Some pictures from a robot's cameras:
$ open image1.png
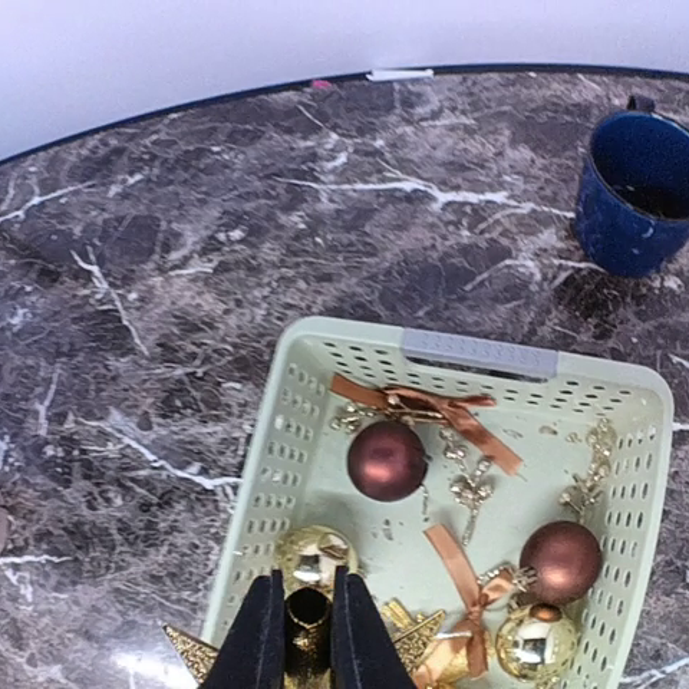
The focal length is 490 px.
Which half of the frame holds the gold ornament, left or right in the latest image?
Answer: Left
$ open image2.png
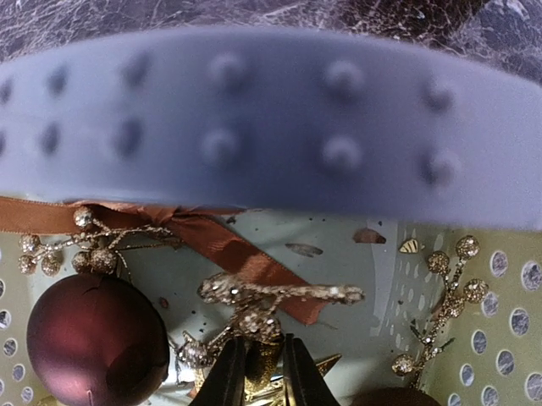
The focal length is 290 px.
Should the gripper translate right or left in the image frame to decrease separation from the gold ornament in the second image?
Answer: Right
